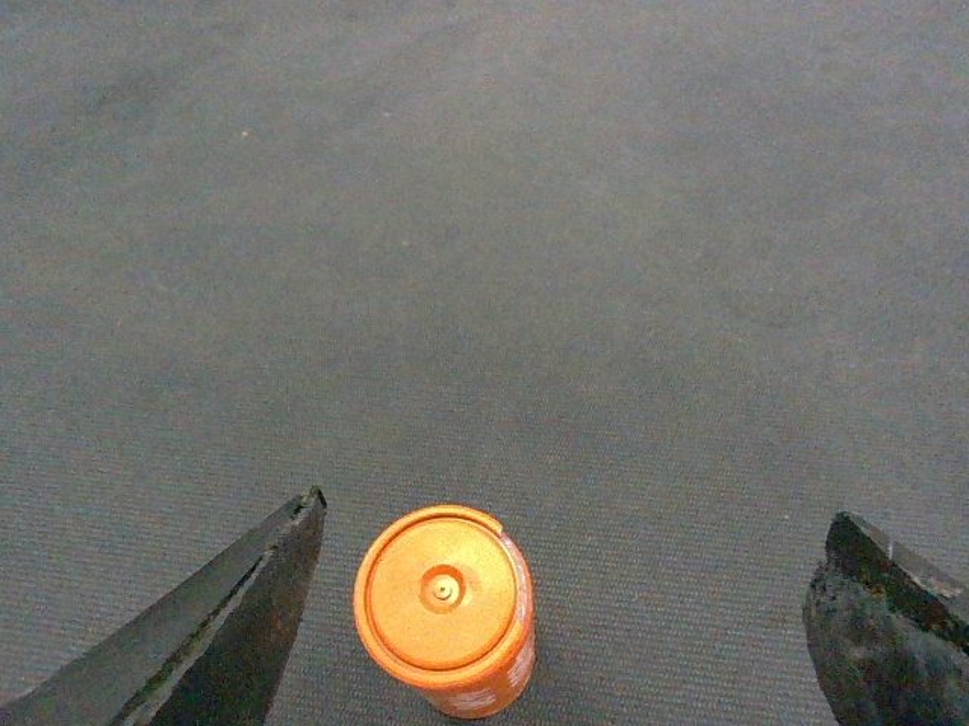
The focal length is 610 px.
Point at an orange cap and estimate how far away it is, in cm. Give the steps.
Pixel: (442, 593)
Opposite edges: (354, 615), (531, 609)
Apparent span = sqrt((531 - 354)^2 + (615 - 609)^2) = 177 px
Real span: about 4.5 cm
Distance from the camera = focal length * real span / apparent span = 610 * 4.5 / 177 = 15.5 cm
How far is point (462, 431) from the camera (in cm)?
27.9
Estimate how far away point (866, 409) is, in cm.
28.0
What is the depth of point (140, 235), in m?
0.384
